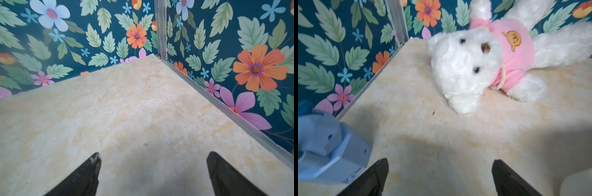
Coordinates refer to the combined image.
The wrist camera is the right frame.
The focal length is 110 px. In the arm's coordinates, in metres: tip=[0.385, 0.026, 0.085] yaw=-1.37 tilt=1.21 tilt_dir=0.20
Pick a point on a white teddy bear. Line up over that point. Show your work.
White teddy bear: at (463, 69)
Going straight down, the gripper lands at: (442, 181)
Offset right in the image ≈ 0.033 m
Offset up in the image ≈ 0.122 m
Image right, in the arm's axes = (cos(yaw), sin(yaw)) = (cos(-1.37), sin(-1.37)) = (0.199, -0.980)
Image up, in the arm's axes = (-sin(yaw), cos(yaw)) = (0.980, 0.199)
Move = offset right * image right + offset up * image up = 0.033 * (0.199, -0.980) + 0.122 * (0.980, 0.199) = (0.126, -0.008) m
New position = tip + move = (0.385, 0.026) + (0.126, -0.008) = (0.511, 0.018) m
Distance to move = sqrt(0.126^2 + (-0.008)^2) = 0.126 m
Lined up already (within 0.02 m)? 0.126 >= 0.02, so no
